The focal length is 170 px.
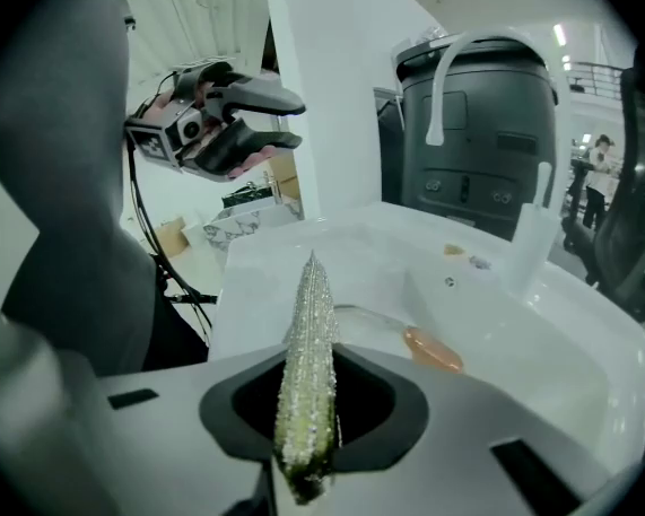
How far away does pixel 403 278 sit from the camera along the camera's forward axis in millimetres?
351

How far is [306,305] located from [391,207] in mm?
491

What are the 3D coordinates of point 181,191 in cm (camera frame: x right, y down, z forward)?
(-289.4, -138.9, 275.2)

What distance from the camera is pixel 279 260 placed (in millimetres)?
373

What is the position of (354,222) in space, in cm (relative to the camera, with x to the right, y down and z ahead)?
(9.1, -10.1, 47.7)

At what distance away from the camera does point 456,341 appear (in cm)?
24.6

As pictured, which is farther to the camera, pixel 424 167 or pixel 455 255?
pixel 424 167

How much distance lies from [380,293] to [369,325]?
0.229 feet

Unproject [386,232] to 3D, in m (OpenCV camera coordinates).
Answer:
(0.158, -0.064, 0.402)

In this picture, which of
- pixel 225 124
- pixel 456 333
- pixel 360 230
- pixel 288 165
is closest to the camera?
pixel 225 124

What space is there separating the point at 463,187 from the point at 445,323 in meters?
0.45

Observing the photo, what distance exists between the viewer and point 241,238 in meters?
0.43

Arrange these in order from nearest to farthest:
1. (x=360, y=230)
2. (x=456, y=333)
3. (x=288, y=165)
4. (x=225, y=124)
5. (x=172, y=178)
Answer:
(x=225, y=124) < (x=456, y=333) < (x=360, y=230) < (x=288, y=165) < (x=172, y=178)

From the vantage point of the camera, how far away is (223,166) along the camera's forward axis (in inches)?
6.69

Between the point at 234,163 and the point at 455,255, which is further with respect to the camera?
the point at 455,255

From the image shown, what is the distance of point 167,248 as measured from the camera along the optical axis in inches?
102.43

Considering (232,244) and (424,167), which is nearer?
(232,244)

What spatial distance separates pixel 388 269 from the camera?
1.167ft

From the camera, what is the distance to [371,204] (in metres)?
0.55

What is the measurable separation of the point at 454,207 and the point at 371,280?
1.471 ft

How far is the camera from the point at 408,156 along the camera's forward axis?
577 millimetres

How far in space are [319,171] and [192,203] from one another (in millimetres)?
3758

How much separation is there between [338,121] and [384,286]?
482 mm
